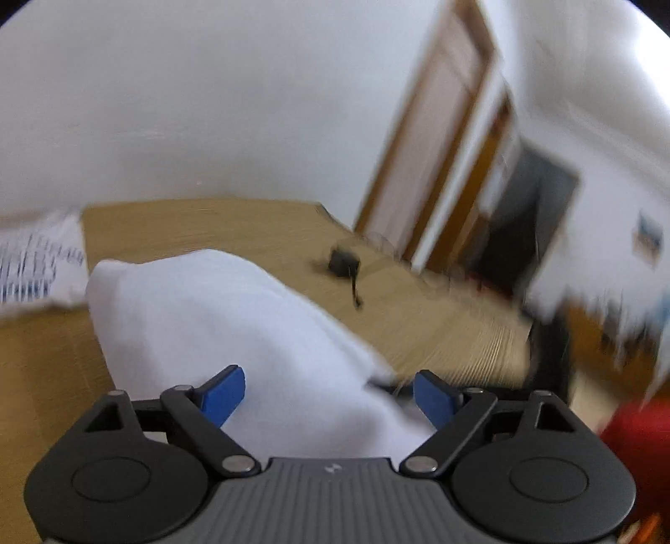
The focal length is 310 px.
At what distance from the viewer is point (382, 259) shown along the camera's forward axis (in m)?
0.751

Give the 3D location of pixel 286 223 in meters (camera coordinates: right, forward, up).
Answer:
(-0.119, 0.728, 0.160)

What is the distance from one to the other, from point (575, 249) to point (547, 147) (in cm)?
110.6

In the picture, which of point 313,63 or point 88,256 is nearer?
point 88,256

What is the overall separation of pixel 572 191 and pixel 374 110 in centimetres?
269.0

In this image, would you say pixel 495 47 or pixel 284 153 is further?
pixel 495 47

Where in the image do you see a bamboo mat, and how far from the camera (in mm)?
(440,322), 577 mm

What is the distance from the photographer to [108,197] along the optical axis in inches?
19.61

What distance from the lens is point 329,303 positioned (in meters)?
0.484

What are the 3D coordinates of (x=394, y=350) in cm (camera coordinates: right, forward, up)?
(8.4, 44.0, -8.5)

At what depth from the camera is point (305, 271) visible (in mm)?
548

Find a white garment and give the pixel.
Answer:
(226, 327)

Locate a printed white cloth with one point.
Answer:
(38,264)

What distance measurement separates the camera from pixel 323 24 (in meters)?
0.589

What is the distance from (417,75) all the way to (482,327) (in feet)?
3.204

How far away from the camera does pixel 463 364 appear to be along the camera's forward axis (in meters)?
0.473

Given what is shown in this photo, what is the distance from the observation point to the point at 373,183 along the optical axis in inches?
47.24

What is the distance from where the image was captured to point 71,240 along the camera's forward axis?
32.6cm

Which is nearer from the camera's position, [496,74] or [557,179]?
[496,74]

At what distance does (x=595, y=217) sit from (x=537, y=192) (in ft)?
2.641
